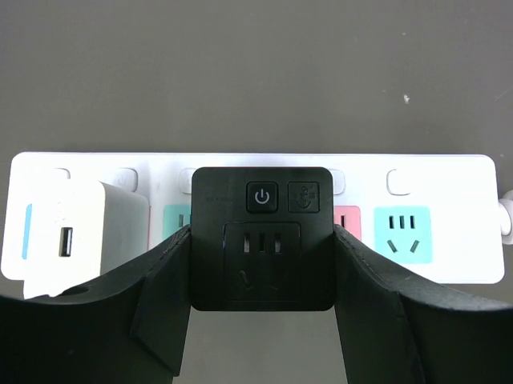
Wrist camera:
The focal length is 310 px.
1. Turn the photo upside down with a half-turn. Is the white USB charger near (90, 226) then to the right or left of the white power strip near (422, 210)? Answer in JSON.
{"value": "right"}
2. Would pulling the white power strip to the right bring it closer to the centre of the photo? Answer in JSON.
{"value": "no"}
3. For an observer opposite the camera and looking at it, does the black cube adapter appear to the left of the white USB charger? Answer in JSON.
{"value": "yes"}
